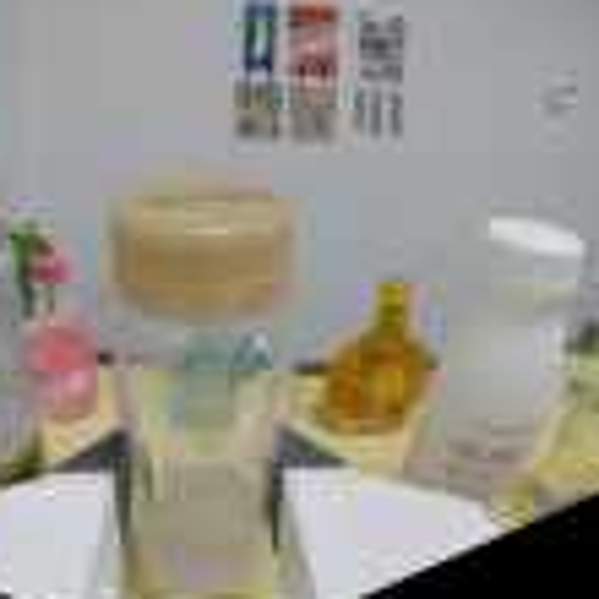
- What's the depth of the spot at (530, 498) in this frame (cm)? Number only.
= 21.7
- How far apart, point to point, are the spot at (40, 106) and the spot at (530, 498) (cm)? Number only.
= 206.7
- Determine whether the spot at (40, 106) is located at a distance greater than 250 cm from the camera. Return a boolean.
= False
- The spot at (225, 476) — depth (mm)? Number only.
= 99
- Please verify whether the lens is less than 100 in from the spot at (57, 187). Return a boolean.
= True
